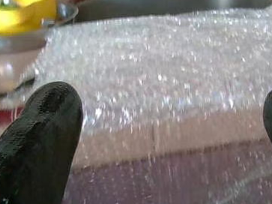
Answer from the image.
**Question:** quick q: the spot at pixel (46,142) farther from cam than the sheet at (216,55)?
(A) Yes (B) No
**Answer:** (B)

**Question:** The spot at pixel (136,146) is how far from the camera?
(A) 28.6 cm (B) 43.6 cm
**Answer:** (A)

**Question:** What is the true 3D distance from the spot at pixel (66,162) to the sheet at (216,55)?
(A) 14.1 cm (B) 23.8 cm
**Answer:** (B)

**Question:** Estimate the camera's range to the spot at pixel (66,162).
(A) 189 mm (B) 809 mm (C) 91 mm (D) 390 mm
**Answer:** (C)

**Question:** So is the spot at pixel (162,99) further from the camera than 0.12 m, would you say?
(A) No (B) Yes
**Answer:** (B)

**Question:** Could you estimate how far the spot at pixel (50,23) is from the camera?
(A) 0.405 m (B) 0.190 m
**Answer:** (A)

